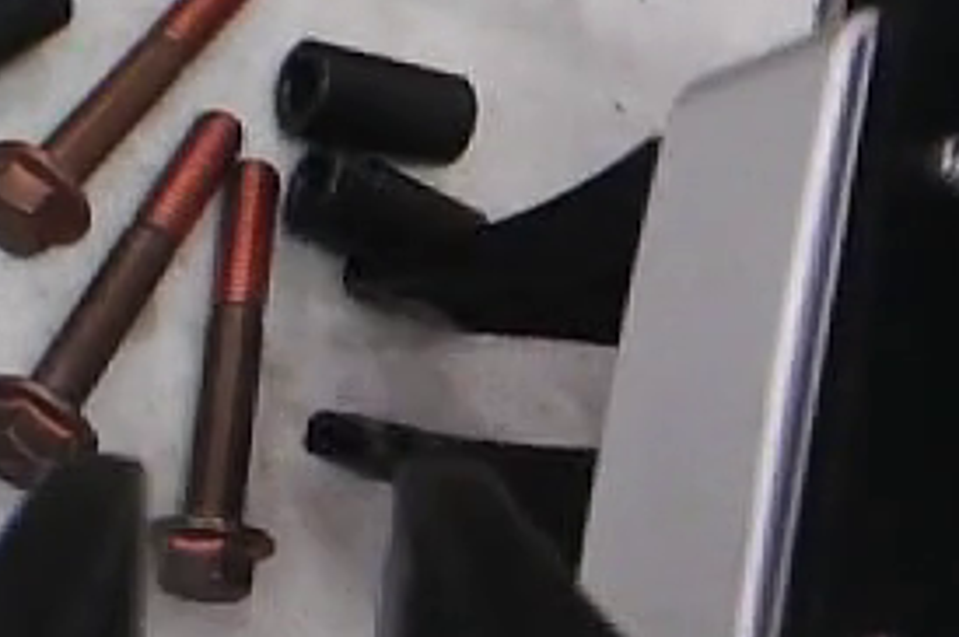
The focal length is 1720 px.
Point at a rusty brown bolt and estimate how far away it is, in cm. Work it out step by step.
Position in the image: (208, 551)
Endpoints: (210, 600), (217, 240)
Apparent span = sqrt((217 - 210)^2 + (600 - 240)^2) = 360 px
True span: about 6.0 cm
Depth = focal length * true span / apparent span = 1720 * 6.0 / 360 = 28.7 cm
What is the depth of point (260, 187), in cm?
29.4
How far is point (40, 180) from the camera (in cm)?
26.6
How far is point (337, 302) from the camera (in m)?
0.30
